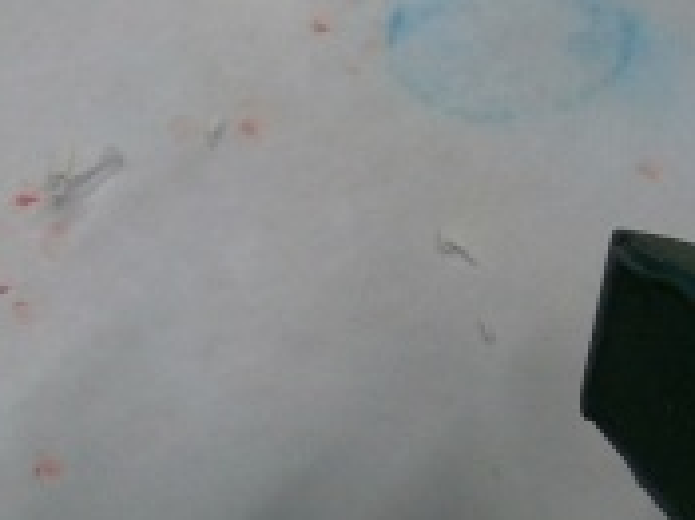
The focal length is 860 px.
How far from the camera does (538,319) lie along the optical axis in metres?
0.137

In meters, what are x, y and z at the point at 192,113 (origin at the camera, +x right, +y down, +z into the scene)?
(-0.031, -0.029, 0.171)

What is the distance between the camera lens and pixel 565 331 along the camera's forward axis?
13.5cm

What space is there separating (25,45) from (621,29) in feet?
0.406

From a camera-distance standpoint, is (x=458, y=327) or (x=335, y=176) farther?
(x=335, y=176)

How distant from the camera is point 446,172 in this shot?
6.13 inches

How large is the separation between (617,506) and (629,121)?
0.228 feet

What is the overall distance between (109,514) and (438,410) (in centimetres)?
5.2

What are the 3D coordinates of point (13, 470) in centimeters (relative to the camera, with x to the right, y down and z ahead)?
(-5.3, 3.4, 13.0)

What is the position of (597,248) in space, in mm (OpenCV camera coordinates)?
(39, -1, 143)

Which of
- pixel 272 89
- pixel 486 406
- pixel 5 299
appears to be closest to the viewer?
pixel 486 406

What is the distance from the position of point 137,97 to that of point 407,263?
0.070 meters

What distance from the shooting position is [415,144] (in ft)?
0.525

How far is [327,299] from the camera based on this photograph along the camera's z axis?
0.143 meters

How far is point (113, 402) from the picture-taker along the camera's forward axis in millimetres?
135

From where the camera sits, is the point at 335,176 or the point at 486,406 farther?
the point at 335,176

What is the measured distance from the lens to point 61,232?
15.7 centimetres

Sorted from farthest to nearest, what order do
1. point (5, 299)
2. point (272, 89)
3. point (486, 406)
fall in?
point (272, 89) > point (5, 299) > point (486, 406)

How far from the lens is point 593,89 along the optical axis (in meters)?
0.163

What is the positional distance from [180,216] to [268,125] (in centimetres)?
2.5

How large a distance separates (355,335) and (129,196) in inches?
2.11

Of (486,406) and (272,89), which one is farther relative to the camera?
(272,89)

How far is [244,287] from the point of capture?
0.479ft
